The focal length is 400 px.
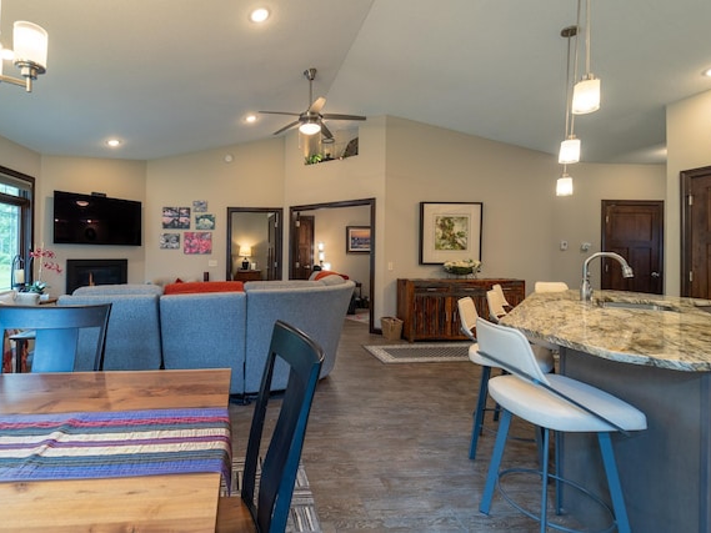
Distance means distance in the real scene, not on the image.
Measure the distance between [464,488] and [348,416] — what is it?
3.49 ft

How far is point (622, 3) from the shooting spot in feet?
9.50

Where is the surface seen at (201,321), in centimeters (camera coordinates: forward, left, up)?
(294, 115, -41)

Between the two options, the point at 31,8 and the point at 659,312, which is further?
the point at 31,8

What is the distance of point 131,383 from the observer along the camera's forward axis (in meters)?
1.32

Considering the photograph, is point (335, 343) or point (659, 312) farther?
point (335, 343)

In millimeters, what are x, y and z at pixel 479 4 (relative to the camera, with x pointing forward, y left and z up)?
(3230, -998, 2122)

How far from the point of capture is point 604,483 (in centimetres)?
166

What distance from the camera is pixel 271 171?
7142 mm

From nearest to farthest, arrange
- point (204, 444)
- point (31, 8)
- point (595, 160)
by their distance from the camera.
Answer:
point (204, 444)
point (31, 8)
point (595, 160)

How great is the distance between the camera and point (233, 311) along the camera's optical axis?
2.97m

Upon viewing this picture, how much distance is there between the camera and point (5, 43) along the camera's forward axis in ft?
10.1

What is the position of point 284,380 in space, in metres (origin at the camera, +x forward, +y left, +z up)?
(3.21, 0.58, -0.92)

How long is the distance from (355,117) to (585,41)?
233cm

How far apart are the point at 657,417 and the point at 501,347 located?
57 centimetres

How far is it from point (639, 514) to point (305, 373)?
4.92 ft

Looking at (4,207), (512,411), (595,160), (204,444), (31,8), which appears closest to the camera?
(204,444)

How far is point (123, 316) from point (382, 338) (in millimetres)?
3611

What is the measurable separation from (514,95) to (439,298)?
2.67 metres

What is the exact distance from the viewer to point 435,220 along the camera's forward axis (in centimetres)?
603

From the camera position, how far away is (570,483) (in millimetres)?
1690

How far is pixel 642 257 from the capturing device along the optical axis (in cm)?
645

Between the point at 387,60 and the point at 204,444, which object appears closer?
the point at 204,444
